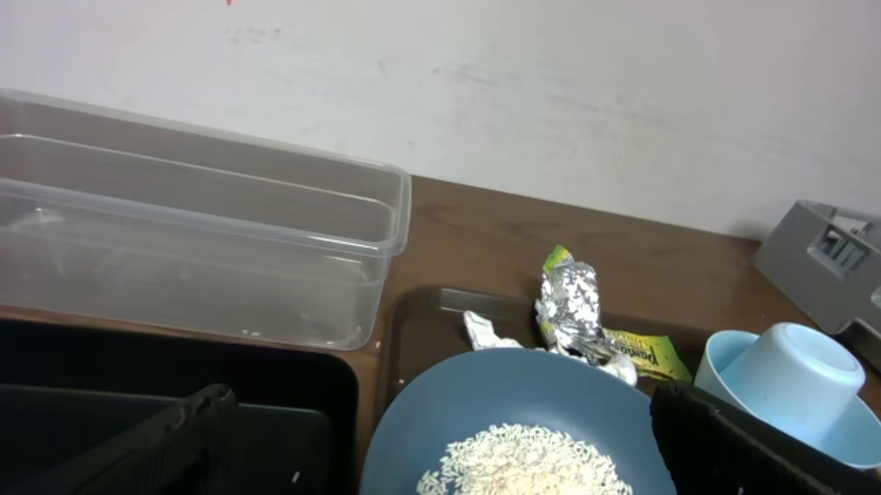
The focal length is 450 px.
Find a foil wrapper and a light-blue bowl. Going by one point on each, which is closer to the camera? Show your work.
Foil wrapper: at (567, 307), depth ≈ 36.4 cm
Light-blue bowl: at (851, 442), depth ≈ 30.6 cm
Comparison: 30.6 < 36.4
Closer to the camera: light-blue bowl
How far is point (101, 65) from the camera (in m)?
0.523
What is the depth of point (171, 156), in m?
0.355
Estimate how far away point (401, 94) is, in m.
0.560
